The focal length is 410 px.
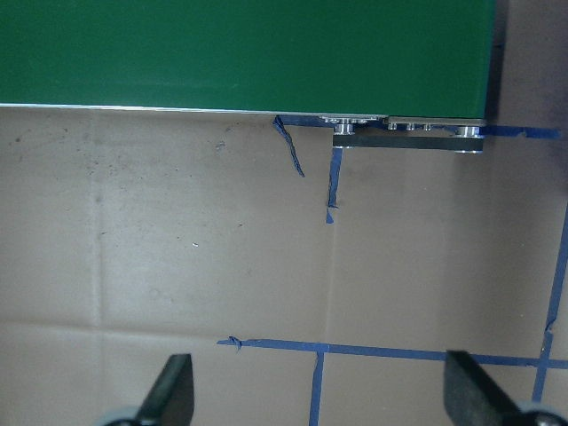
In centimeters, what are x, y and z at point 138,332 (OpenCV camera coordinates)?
(-16.4, 13.3, 45.8)

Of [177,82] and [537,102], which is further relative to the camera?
[537,102]

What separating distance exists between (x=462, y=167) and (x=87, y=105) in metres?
0.352

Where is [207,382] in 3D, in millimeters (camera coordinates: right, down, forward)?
(-88, 190, 464)

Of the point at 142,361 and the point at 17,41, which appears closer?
the point at 17,41

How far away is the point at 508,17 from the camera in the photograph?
1.265ft

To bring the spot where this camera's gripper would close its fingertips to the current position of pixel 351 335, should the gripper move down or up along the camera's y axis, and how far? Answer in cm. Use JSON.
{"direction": "down", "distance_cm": 7.5}

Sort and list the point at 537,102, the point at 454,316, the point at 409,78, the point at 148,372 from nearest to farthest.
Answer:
the point at 409,78
the point at 537,102
the point at 454,316
the point at 148,372

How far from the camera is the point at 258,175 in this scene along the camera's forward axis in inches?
16.63

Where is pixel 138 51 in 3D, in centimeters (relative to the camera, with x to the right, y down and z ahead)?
(-12.2, -13.3, 34.0)

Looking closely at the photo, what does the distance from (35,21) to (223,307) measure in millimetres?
315

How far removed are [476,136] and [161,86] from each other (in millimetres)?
262

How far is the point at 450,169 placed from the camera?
0.412 meters

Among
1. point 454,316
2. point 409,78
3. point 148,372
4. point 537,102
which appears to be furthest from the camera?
point 148,372

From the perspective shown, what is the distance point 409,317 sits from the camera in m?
0.440

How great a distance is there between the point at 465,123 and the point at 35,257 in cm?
45.1

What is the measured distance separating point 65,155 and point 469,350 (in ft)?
1.556

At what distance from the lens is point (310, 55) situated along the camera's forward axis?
0.334m

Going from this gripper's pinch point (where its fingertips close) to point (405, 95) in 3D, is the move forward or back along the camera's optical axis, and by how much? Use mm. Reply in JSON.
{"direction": "forward", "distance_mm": 174}

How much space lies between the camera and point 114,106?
34.6 cm

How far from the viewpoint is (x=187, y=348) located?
1.504 ft

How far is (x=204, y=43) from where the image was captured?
13.25 inches

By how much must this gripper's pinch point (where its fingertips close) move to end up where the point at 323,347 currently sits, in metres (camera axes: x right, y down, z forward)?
(0.029, 0.089, 0.289)

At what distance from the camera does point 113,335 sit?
0.460 metres

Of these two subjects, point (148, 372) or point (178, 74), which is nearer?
point (178, 74)

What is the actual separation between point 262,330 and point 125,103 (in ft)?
0.876

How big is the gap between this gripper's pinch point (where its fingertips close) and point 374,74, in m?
0.250
